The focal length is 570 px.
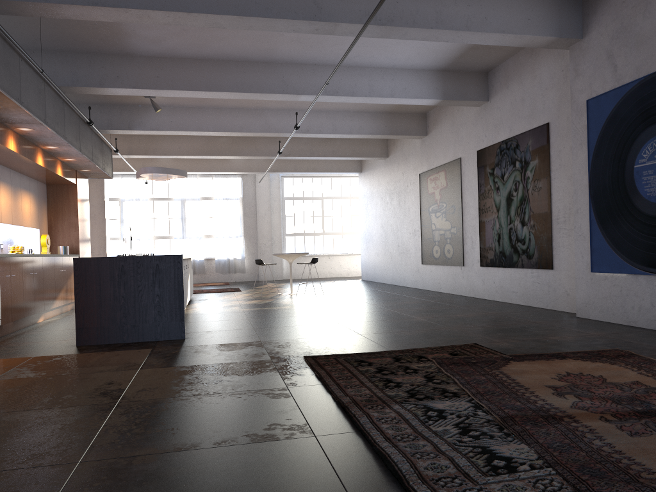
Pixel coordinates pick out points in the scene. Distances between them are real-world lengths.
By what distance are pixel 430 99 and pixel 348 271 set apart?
39.7 ft

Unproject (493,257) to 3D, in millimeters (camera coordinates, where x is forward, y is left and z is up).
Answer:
(9878, -2463, 21)

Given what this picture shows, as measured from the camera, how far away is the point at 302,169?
17808mm

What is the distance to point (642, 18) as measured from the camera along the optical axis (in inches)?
238

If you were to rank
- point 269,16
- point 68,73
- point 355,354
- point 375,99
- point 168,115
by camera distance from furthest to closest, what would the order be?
point 168,115 → point 375,99 → point 68,73 → point 269,16 → point 355,354

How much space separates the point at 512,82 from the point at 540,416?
7276mm

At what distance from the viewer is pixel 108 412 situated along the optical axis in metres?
3.46

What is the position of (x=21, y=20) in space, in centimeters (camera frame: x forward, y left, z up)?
(712, 415, 299)

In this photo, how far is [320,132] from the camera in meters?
12.1

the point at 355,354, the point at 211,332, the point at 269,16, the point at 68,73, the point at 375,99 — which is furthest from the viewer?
the point at 375,99

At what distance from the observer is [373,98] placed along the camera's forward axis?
9.42 meters

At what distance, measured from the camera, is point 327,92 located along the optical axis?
9.19 meters

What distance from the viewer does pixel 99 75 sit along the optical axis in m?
8.36

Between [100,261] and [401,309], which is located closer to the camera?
[100,261]

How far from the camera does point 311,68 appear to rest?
9119 millimetres

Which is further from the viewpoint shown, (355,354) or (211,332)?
(211,332)

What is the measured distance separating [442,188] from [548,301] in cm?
429

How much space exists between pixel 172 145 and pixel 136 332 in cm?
889

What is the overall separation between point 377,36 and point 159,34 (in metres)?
3.11

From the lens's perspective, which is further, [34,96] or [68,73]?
[68,73]

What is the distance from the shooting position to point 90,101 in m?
10.9

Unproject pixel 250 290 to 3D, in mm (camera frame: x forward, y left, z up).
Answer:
(14851, 2652, -841)

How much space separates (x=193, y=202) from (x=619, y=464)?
18.8m
